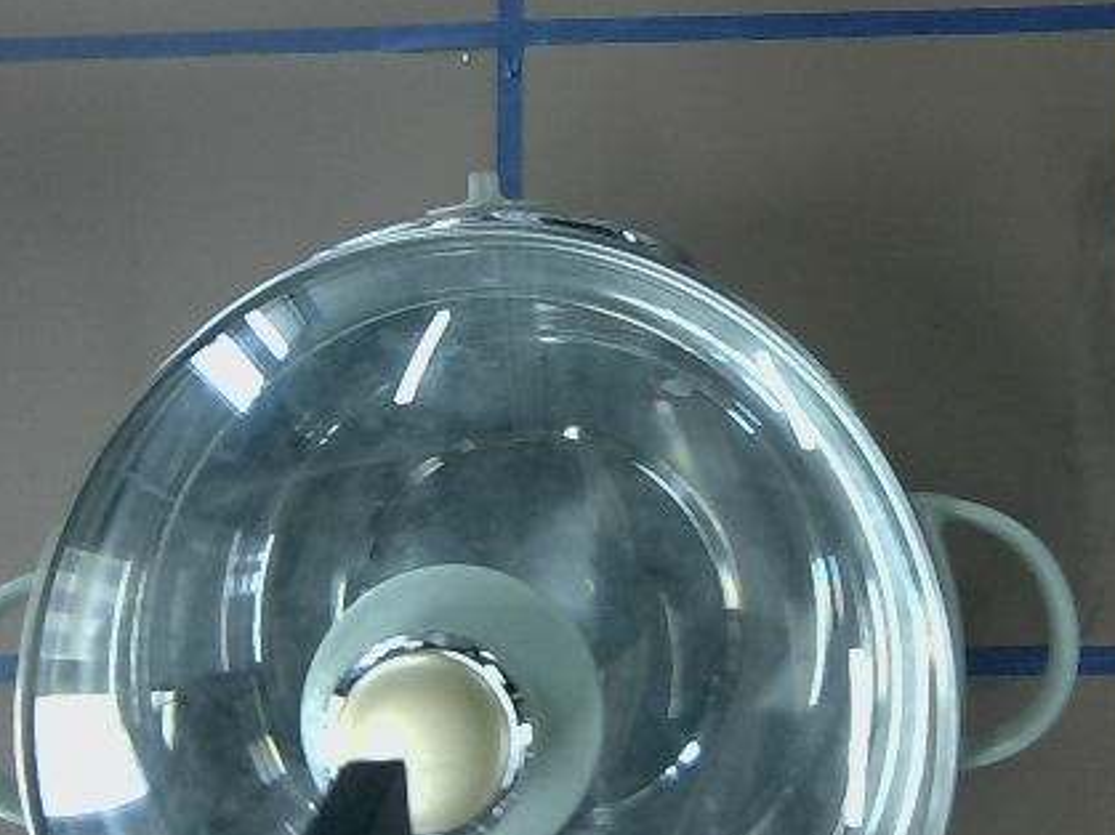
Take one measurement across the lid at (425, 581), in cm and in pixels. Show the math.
Physical size ≈ 23.4 cm
Edges: (44, 580), (935, 583)
Size in pixels = √((935 − 44)² + (583 − 580)²) = 891 px
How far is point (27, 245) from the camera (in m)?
0.472
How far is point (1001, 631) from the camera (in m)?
0.442
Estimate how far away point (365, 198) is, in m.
0.468
